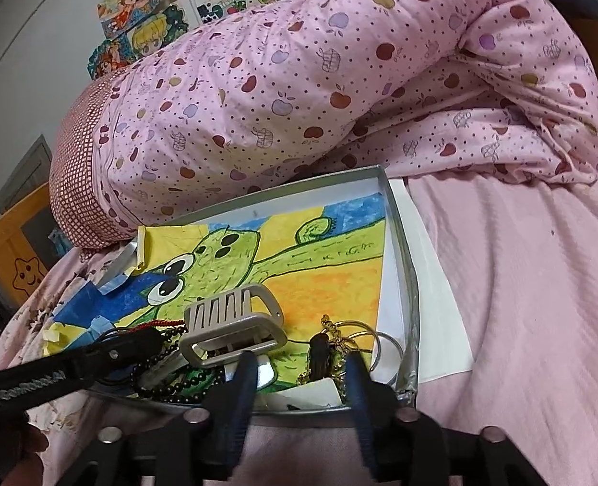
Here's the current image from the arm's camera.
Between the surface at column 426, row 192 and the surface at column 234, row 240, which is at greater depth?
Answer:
the surface at column 234, row 240
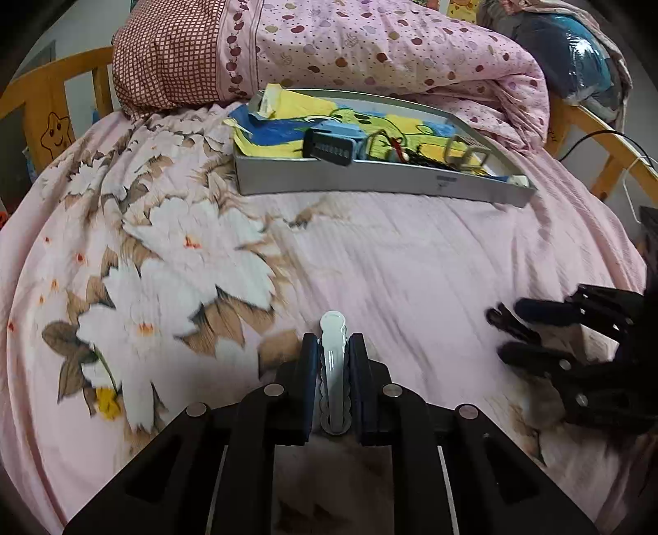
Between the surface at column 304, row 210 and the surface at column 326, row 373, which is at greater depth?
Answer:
the surface at column 304, row 210
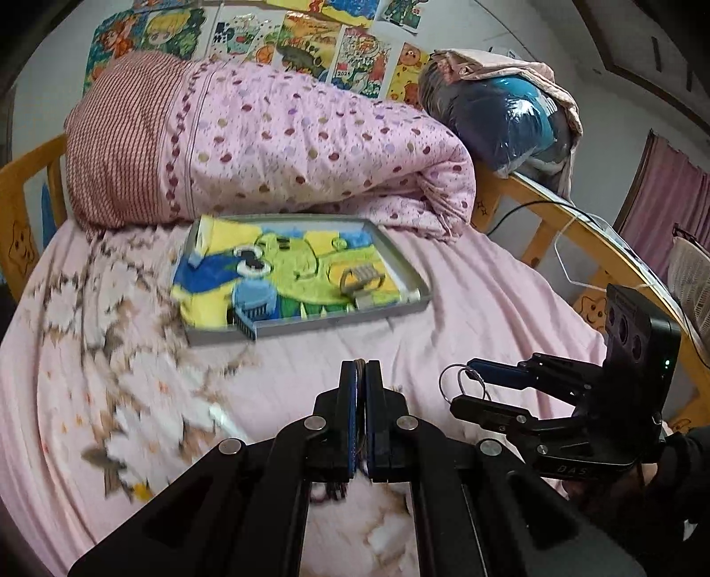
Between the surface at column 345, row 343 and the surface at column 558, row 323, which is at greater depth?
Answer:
the surface at column 558, row 323
